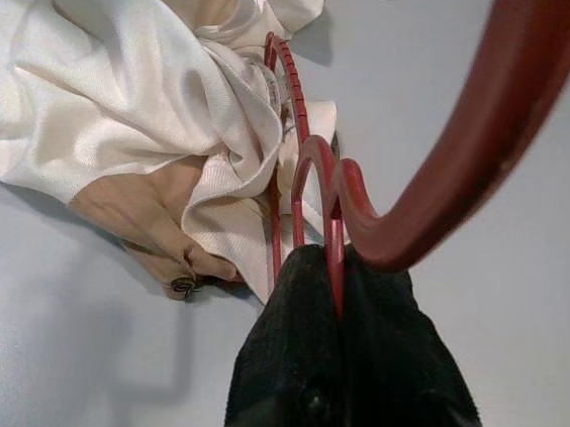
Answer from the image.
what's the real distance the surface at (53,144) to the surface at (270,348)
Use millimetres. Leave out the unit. 148
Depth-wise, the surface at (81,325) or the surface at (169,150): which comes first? surface at (81,325)
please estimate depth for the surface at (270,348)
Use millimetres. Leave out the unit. 64
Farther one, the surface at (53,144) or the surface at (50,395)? surface at (53,144)
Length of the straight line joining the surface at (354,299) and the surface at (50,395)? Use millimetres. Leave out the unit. 125
